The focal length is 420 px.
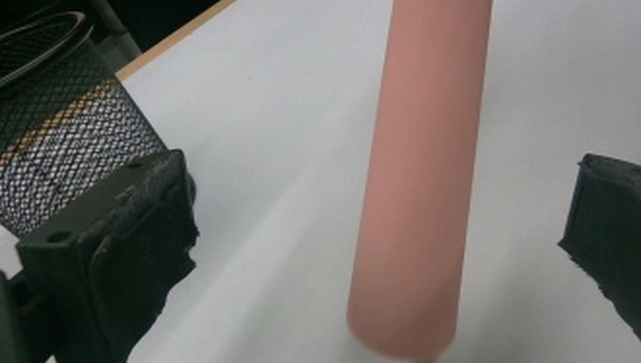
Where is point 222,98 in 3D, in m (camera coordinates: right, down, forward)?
(-0.073, -0.062, 0.321)

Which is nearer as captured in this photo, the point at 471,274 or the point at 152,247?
the point at 152,247

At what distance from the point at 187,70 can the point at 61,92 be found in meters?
0.225

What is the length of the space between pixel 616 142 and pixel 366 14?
0.236 metres

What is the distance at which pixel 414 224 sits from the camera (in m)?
0.108

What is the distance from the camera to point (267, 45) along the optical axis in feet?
1.214

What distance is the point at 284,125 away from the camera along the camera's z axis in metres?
0.265

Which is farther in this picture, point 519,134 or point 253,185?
point 253,185

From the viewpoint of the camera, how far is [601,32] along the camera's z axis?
0.772 ft

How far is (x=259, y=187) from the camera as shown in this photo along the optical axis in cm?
22.7

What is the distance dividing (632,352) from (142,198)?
0.448 ft

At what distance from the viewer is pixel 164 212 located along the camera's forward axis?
0.085 metres

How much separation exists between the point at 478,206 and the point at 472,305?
1.82 inches

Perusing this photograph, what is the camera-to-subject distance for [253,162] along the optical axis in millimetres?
246

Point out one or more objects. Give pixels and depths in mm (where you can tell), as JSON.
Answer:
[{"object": "handle", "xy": [424, 150], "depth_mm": 105}, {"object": "mesh cup", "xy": [30, 131]}]

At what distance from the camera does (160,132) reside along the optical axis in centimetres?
31.0

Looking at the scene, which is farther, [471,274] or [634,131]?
[634,131]

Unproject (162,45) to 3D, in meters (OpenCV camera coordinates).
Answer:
(-0.193, -0.167, 0.530)
